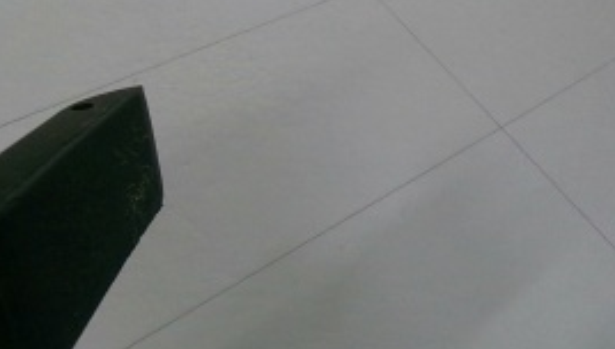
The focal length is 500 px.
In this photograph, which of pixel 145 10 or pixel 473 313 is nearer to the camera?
pixel 473 313

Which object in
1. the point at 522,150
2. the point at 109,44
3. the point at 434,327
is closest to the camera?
the point at 434,327

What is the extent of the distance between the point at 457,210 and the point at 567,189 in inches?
1.67

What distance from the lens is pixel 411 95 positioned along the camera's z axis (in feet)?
0.623

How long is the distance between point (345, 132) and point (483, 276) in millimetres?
69

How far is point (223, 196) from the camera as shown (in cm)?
17.0

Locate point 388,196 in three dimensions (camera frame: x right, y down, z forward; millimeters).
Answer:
(28, 7, 169)

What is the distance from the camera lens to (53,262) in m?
0.070

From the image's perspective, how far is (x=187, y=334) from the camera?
5.83 inches

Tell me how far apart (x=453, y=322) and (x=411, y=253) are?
0.080ft

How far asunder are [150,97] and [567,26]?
17.9 centimetres

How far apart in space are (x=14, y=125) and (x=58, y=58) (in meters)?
0.032

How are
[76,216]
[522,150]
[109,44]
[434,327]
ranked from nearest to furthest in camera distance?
1. [76,216]
2. [434,327]
3. [522,150]
4. [109,44]

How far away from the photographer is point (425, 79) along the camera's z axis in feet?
0.635

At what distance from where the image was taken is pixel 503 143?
0.179 metres

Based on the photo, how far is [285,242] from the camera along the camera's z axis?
161mm

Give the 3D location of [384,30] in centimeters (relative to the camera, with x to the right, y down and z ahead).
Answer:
(3.3, -6.1, 20.7)

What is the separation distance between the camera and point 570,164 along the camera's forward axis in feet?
0.570

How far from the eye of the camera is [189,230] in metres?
0.164

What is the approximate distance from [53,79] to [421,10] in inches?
5.86

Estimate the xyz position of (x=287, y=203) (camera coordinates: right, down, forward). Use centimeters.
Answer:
(-0.6, 0.9, 16.8)

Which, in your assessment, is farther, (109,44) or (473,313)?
(109,44)

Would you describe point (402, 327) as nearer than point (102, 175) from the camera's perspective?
No
